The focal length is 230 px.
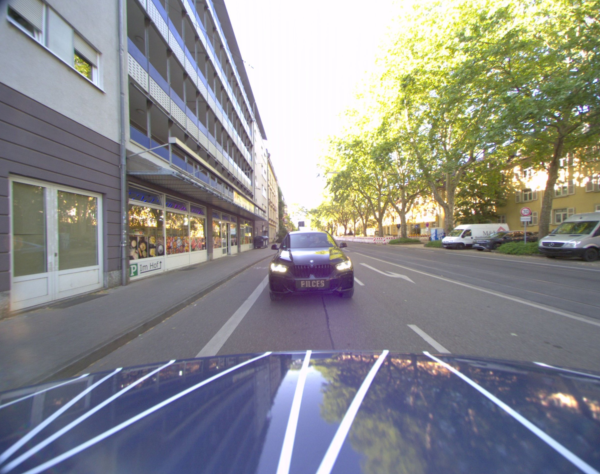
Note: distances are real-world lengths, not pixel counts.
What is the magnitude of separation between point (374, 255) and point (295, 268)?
12818 millimetres

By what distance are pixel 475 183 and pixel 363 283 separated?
3317cm

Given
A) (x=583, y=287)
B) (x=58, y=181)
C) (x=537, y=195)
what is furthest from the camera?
(x=537, y=195)

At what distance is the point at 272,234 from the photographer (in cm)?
4297

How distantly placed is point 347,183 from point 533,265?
93.3 ft

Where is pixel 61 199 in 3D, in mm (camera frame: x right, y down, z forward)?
(-5041, -803, 5046)

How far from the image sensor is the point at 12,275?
4.27 meters

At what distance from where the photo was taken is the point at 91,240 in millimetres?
5824

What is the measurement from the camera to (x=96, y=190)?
5809 mm

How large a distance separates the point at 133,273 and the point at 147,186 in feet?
9.14

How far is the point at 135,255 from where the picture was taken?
24.0 ft

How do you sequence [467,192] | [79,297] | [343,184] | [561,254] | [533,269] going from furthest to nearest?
[343,184] → [467,192] → [561,254] → [533,269] → [79,297]

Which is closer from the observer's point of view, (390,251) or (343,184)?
(390,251)

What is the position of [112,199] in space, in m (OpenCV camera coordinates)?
(-4.96, -0.98, 6.27)

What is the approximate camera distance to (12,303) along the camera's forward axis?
4244 millimetres

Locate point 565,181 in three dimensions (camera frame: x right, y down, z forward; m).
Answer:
(28.05, -5.79, 22.72)

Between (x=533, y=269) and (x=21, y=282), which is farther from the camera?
(x=533, y=269)

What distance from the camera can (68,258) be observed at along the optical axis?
5.26m

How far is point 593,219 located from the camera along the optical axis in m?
11.3

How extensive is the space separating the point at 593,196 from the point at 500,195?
7994 millimetres

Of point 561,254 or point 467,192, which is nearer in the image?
point 561,254

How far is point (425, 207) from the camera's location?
1912 inches

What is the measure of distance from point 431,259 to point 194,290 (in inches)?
500
